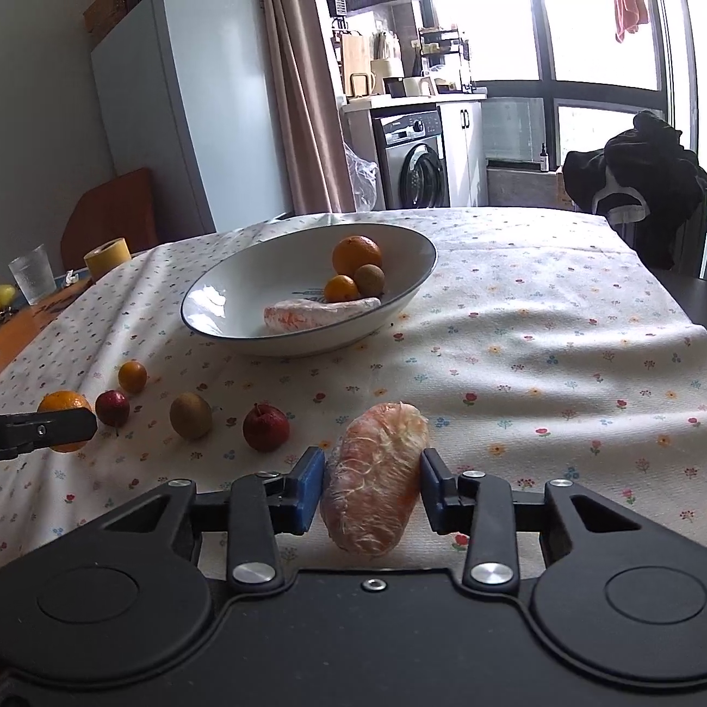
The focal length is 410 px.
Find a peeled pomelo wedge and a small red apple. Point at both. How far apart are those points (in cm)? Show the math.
Peeled pomelo wedge: pixel (374, 478), depth ≈ 12.2 cm
Small red apple: pixel (264, 426), depth ≈ 20.9 cm
Gap in the image plane ≈ 5.8 cm
Depth gap = 20.9 - 12.2 = 8.7 cm
Total distance = √(gap in the image plane² + depth gap²) = √(5.8² + 8.7²) = 10.5 cm
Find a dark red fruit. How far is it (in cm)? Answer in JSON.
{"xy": [112, 408], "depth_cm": 23.9}
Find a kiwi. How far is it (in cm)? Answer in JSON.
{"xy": [191, 415], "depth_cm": 21.9}
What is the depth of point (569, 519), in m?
0.070
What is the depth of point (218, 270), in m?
0.358
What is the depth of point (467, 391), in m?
0.227
